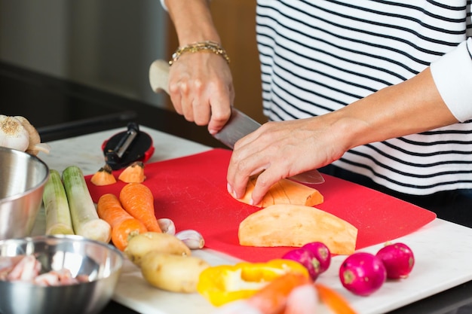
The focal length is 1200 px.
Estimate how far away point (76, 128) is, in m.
2.079
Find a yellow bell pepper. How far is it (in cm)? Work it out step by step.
Position in the image: (242, 278)
Edge pixels: (197, 290), (302, 265)
Apparent size = √((302 - 197)² + (290 - 265)²) = 108 px
Actual size ≈ 11.8 cm
Depth = focal length × actual size / apparent size = 1200 × 11.8 / 108 = 131.1 cm
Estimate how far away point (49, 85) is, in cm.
245.1
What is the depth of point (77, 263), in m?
1.334
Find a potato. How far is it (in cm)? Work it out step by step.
Position in the image: (173, 271)
Edge pixels: (141, 266), (199, 275)
Apparent size = √((199 - 141)² + (275 - 266)²) = 59 px
Actual size ≈ 6.7 cm
Depth = focal length × actual size / apparent size = 1200 × 6.7 / 59 = 136.3 cm
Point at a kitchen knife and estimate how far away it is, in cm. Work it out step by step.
Position in the image: (232, 123)
Edge pixels: (149, 69), (321, 182)
Apparent size = √((321 - 149)² + (182 - 69)²) = 206 px
Actual size ≈ 31.6 cm
Depth = focal length × actual size / apparent size = 1200 × 31.6 / 206 = 184.1 cm
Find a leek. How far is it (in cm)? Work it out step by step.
Position in the image: (84, 207)
Edge pixels: (66, 168), (98, 240)
Apparent size = √((98 - 66)² + (240 - 168)²) = 79 px
Actual size ≈ 10.2 cm
Depth = focal length × actual size / apparent size = 1200 × 10.2 / 79 = 154.9 cm
